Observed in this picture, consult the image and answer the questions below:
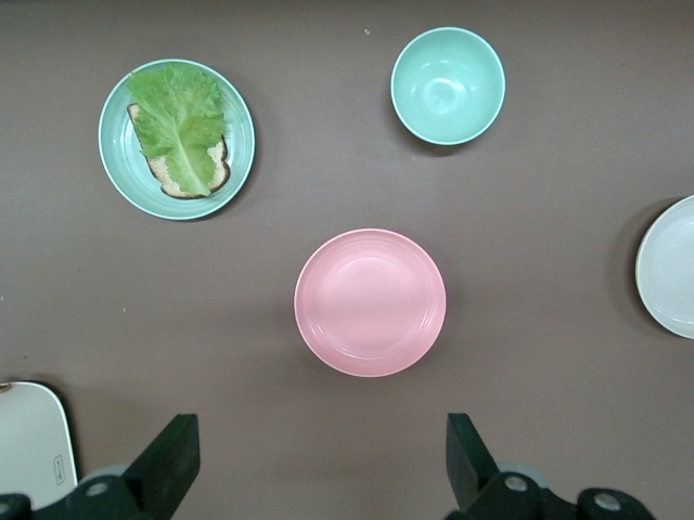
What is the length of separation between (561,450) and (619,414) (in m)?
0.095

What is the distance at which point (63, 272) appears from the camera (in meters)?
0.576

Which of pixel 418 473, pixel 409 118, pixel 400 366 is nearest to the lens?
pixel 409 118

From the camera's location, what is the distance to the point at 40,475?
54.4 centimetres

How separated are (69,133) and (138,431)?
0.423m

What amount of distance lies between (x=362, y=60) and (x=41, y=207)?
1.558 ft

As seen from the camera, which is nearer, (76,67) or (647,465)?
(76,67)

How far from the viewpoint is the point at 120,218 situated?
1.859 feet

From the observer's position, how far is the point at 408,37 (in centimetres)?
53.5

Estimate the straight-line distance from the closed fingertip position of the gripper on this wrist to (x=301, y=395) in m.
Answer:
0.446

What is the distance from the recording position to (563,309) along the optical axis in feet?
1.868

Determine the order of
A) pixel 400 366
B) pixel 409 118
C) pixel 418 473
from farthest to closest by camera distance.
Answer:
pixel 418 473 > pixel 400 366 > pixel 409 118

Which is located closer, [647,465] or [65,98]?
[65,98]

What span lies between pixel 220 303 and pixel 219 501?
293 millimetres

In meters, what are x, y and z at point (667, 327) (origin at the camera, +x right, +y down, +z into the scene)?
(0.412, 0.082, 0.540)

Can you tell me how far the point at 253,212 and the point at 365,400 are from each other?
11.89 inches

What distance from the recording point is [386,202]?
55.9 centimetres

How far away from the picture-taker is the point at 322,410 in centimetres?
59.1

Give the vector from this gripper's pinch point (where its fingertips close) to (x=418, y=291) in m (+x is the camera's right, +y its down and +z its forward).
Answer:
(0.101, -0.026, 0.397)

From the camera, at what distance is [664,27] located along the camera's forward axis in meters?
0.528

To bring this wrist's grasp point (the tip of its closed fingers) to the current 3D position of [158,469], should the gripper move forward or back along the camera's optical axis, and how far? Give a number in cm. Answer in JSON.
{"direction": "back", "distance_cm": 4.5}

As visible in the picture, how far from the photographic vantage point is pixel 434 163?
1.811ft

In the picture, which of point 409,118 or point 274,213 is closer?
point 409,118

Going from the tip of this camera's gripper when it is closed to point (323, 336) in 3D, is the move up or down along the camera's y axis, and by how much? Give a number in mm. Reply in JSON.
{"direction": "down", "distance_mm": 35}

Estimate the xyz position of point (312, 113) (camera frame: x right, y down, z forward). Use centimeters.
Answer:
(-4.9, -19.8, 54.7)

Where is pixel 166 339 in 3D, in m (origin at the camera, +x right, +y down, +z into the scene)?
(-0.257, 0.105, 0.584)

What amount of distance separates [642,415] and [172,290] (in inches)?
26.61
